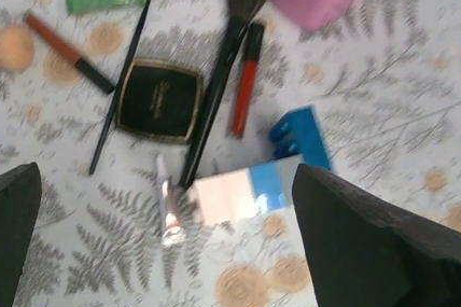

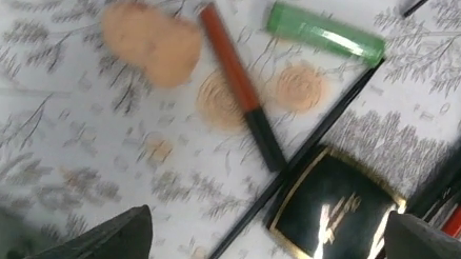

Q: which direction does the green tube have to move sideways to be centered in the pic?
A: Left.
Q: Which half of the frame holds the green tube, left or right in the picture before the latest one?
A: Left.
